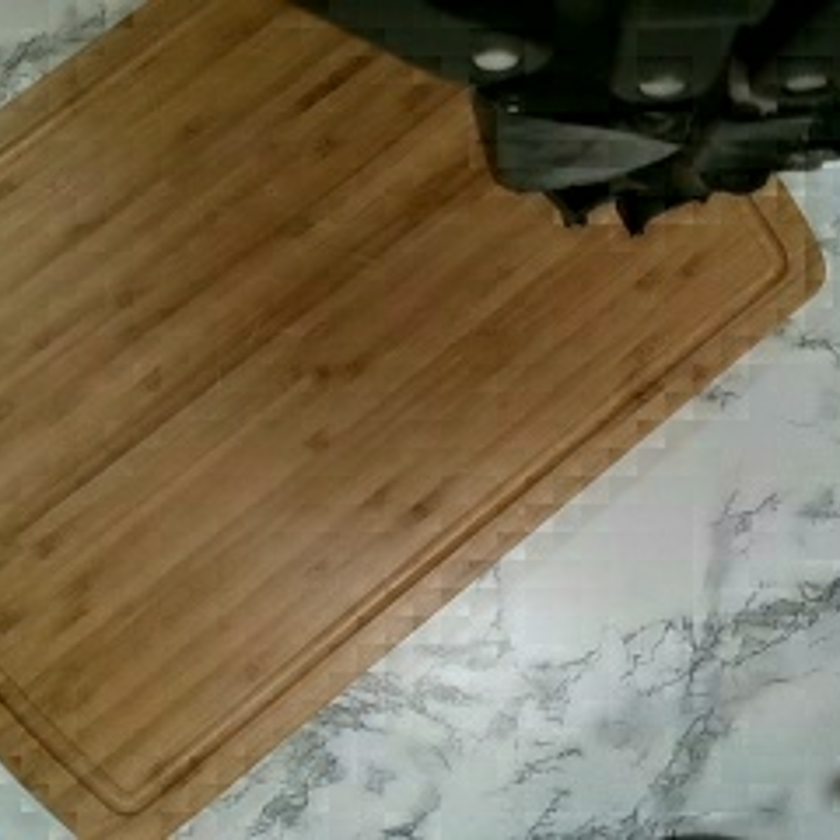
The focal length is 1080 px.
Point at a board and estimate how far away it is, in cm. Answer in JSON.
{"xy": [232, 435], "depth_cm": 46.3}
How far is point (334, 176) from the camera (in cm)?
48.2
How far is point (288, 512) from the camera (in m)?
0.459
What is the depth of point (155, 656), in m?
0.450
